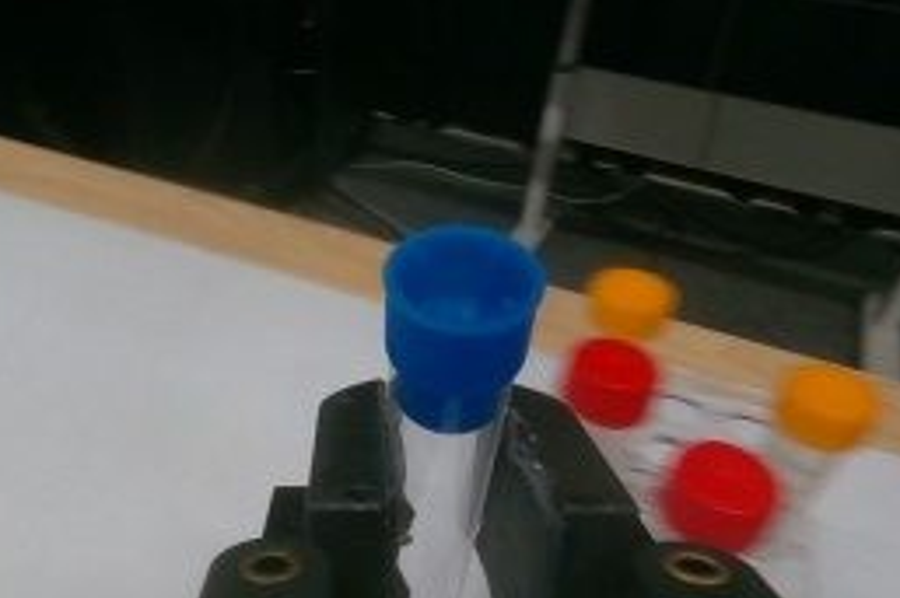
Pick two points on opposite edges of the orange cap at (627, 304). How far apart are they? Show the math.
Real span ≈ 2.1 cm
Edge pixels: (593, 304), (677, 304)
Apparent span = 677 − 593 = 84 px
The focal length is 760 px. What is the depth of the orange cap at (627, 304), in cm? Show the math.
Depth = focal length × real span / apparent span = 760 × 2.1 / 84 = 19.0 cm
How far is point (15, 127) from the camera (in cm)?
152.2
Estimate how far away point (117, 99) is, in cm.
147.8
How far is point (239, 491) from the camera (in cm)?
29.9
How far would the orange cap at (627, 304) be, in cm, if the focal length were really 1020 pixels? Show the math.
Depth = focal length × real span / apparent span = 1020 × 2.1 / 84 = 25.5 cm
